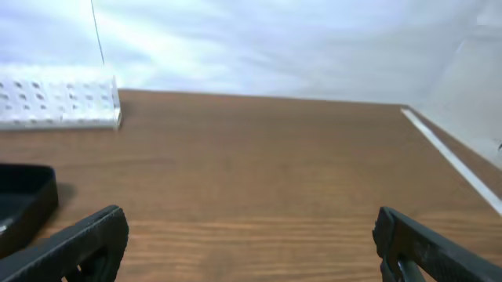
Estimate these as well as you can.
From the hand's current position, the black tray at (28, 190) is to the left.
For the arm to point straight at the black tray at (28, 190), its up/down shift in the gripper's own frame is 12.2 cm down.
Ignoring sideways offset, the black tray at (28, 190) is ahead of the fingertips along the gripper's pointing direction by 16.5 cm.
